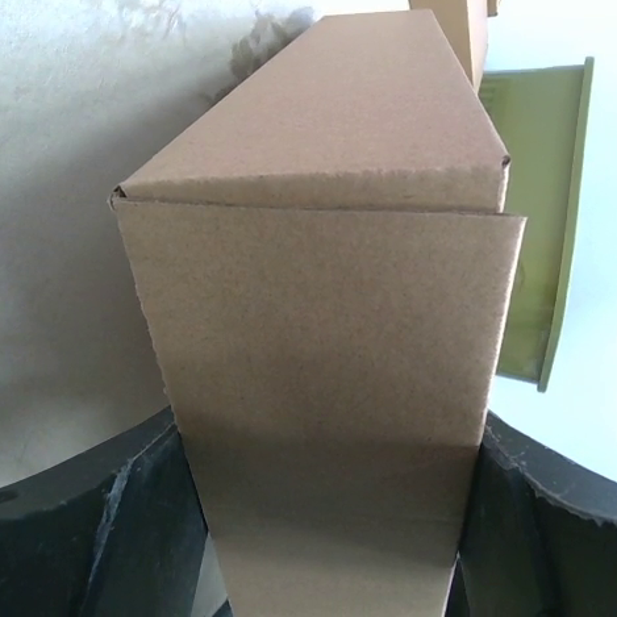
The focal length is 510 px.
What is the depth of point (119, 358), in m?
0.191
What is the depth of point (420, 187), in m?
0.071
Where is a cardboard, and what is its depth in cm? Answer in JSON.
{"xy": [321, 242], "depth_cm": 7.5}
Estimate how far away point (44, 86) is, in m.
0.148
